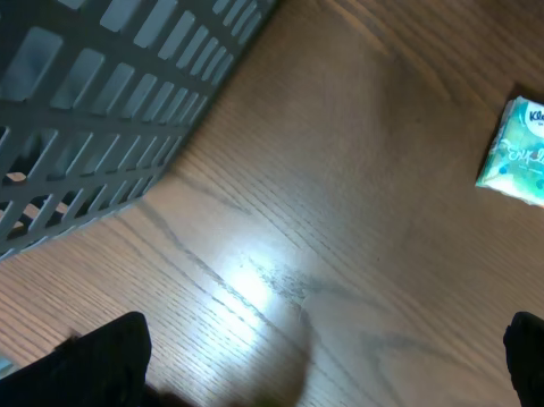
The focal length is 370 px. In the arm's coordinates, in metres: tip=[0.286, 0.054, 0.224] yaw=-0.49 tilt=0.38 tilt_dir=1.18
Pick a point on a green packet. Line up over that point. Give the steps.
Green packet: pixel (524, 166)
Where the gripper would land: (333, 222)
Error right in the image ≈ 0.147 m
Error up in the image ≈ 0.050 m
Image right, in the arm's axes = (cos(yaw), sin(yaw)) = (cos(-0.49), sin(-0.49)) = (0.882, -0.471)
Image up, in the arm's axes = (-sin(yaw), cos(yaw)) = (0.471, 0.882)
Move = error right × image right + error up × image up = 0.147 × (0.882, -0.471) + 0.050 × (0.471, 0.882) = (0.153, -0.025) m
Goal = tip + move = (0.286, 0.054) + (0.153, -0.025) = (0.439, 0.029) m
Length of the move = √(0.153² + (-0.025)²) = 0.155 m
Lined up already (within 0.02 m)? 0.155 ≥ 0.02, so no
